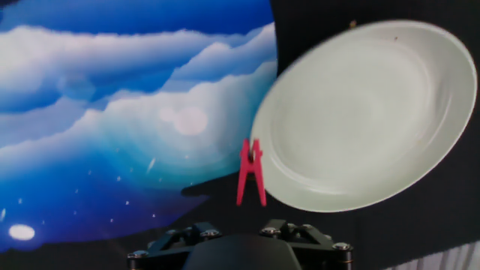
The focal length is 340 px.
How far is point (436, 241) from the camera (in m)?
0.49
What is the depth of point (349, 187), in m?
0.35
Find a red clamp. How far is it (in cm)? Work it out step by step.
Pixel: (250, 165)
Edges: (239, 172), (262, 172)
Apparent size = 262 - 239 = 23 px
Physical size ≈ 1.9 cm
Distance = focal length × physical size / apparent size = 340 × 1.9 / 23 = 28.1 cm
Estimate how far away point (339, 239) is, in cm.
44.5
